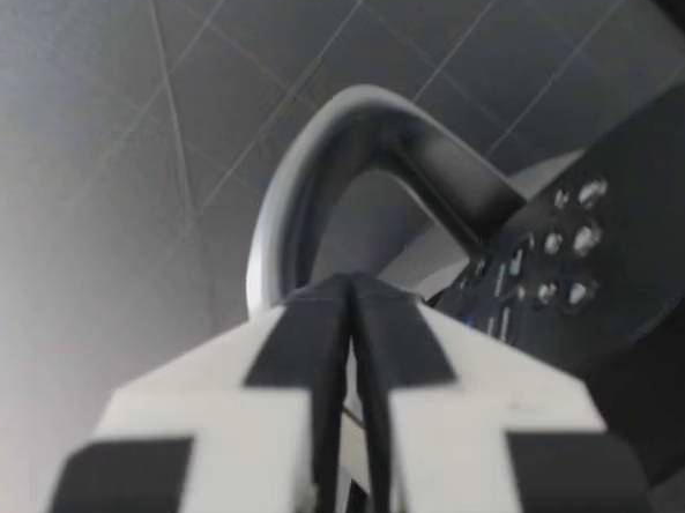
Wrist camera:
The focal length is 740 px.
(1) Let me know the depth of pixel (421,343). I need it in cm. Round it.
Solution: Somewhere near 8 cm.
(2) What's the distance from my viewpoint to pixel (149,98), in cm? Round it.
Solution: It's 33 cm away.
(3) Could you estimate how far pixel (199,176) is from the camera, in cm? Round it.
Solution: Close to 35 cm.
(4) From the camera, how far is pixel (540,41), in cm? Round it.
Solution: It's about 34 cm away.
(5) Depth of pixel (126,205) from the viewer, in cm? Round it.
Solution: 35 cm, roughly.
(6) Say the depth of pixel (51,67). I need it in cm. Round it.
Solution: Depth: 32 cm.
